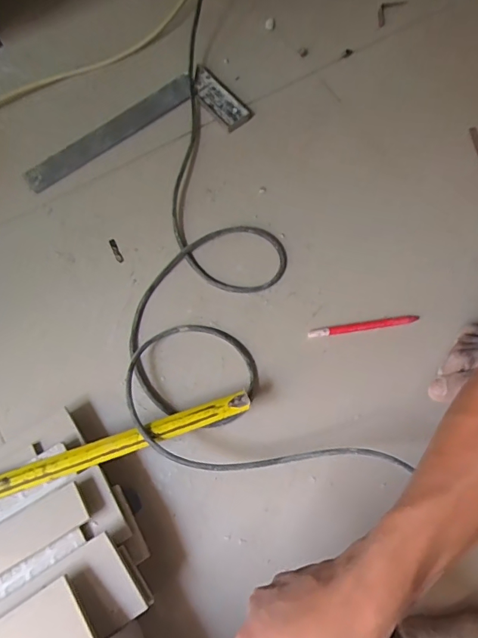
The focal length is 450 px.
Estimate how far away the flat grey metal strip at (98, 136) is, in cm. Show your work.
Opposite edges: (28, 184), (189, 85)
Physical span ≈ 26.5 cm
Apparent span = √((189 - 28)² + (184 - 85)²) = 189 px
Depth = focal length × physical span / apparent span = 450 × 26.5 / 189 = 63.1 cm
